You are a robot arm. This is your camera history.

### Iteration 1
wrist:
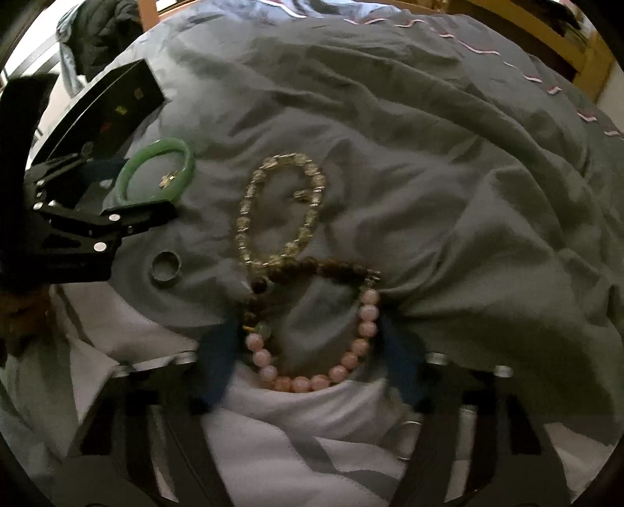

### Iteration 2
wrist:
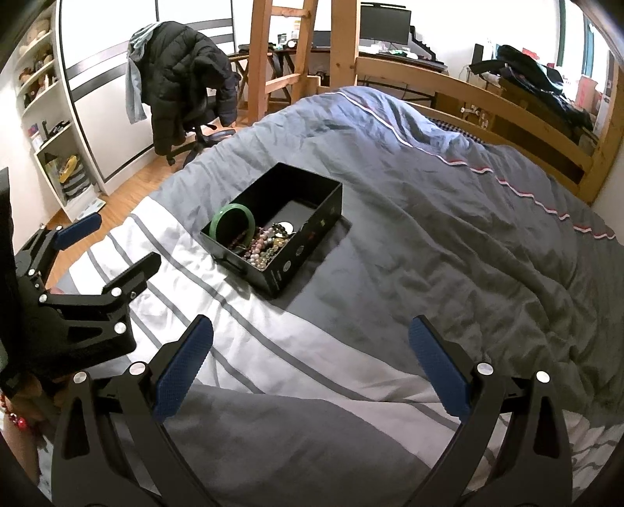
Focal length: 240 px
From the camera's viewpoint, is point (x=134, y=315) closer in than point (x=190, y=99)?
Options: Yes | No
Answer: Yes
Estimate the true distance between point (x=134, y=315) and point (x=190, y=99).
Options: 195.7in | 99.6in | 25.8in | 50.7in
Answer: 50.7in
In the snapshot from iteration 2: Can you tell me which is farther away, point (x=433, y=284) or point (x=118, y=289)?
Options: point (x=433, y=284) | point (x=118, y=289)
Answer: point (x=433, y=284)
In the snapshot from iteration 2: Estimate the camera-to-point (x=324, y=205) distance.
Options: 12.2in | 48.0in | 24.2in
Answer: 12.2in
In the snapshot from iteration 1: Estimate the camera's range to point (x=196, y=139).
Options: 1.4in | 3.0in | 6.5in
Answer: 6.5in
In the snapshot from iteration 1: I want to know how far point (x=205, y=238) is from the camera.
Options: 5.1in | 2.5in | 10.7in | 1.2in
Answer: 5.1in
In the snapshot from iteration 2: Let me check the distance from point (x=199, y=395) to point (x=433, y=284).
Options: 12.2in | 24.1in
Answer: 12.2in
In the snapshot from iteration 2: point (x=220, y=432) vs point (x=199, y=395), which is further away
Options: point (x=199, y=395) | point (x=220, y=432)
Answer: point (x=199, y=395)
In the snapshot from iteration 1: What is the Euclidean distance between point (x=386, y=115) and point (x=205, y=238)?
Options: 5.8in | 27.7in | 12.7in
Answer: 5.8in
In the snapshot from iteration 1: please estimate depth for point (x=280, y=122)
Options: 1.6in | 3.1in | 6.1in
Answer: 6.1in
